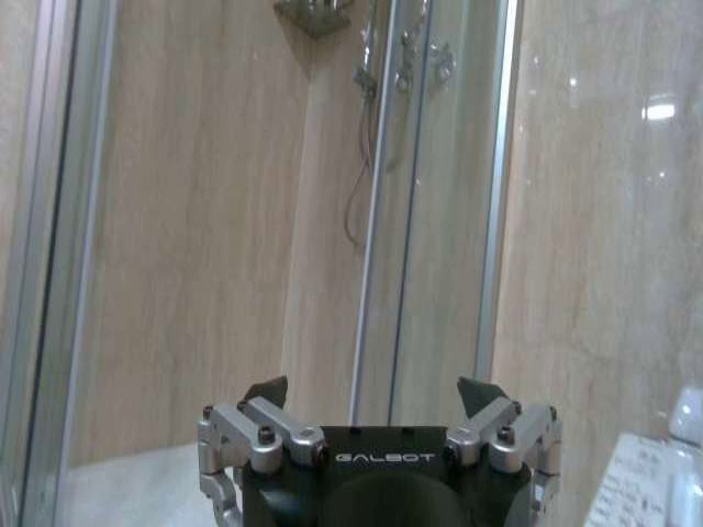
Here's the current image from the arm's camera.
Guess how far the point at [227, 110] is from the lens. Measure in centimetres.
About 131 cm.
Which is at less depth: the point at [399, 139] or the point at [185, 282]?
The point at [399, 139].
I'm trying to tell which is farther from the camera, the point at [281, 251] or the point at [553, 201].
The point at [281, 251].
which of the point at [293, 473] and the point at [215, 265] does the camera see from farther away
The point at [215, 265].
